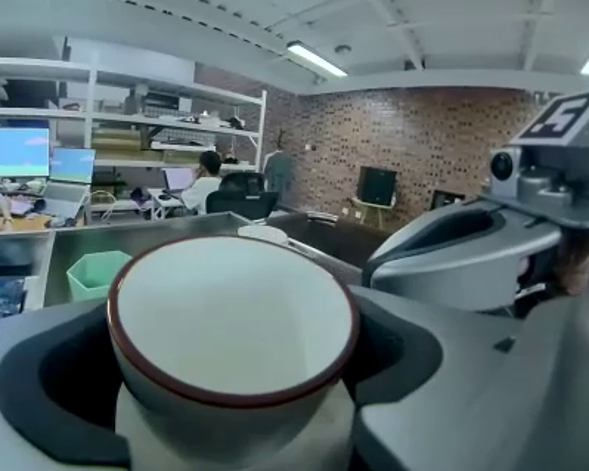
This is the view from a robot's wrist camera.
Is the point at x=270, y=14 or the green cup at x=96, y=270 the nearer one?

The green cup at x=96, y=270

